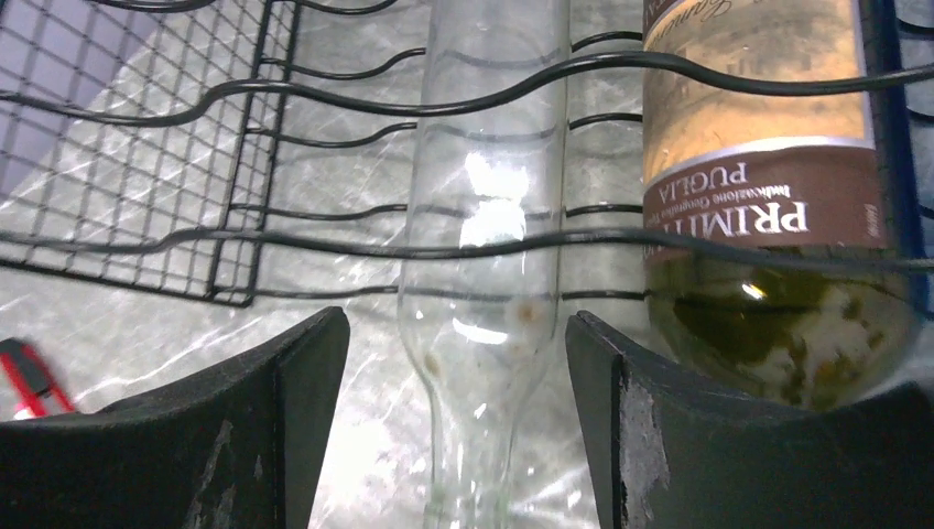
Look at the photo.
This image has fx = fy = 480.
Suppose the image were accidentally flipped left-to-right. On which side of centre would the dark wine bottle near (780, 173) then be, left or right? left
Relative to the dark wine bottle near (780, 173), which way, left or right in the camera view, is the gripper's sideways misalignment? left
